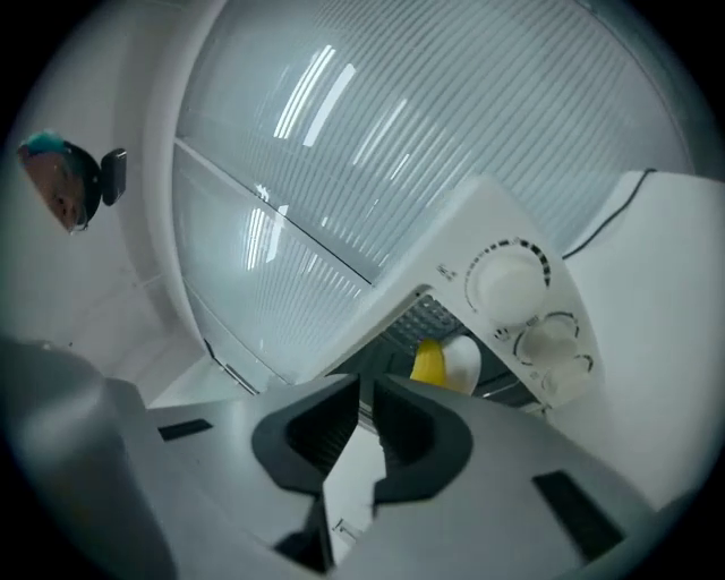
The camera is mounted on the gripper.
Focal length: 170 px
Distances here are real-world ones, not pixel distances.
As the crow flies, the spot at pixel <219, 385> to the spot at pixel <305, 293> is 307.3cm.
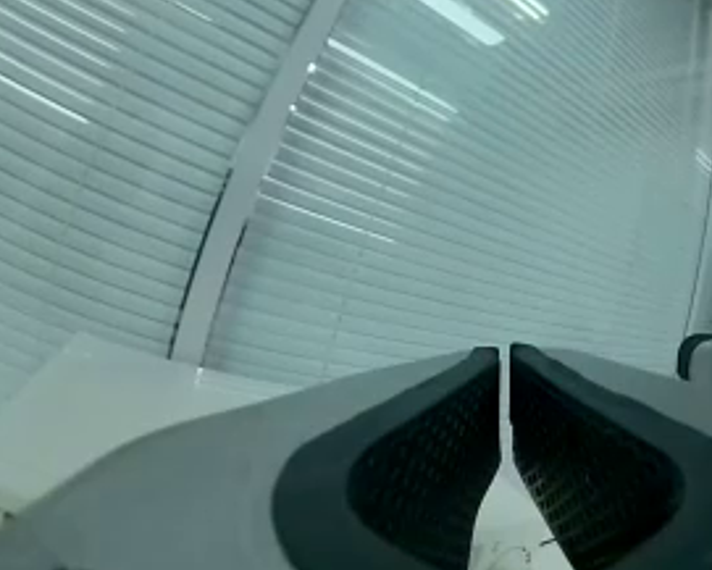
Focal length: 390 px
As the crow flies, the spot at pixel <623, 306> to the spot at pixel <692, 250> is 32.0cm.
